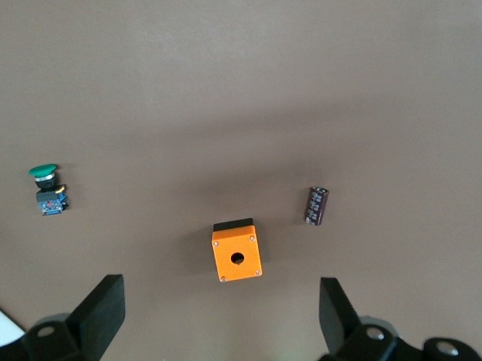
Q1. If the wrist camera rolled 180 degrees about its lens axis, on which side of the small dark cylinder located at (316, 204) would the green button located at (47, 187) appear, right or left?
A1. Right.

Q2. Suppose a straight sweep across the picture passes the small dark cylinder located at (316, 204) and then the green button located at (47, 187). Does it end on the left or right side?
A2. Left.

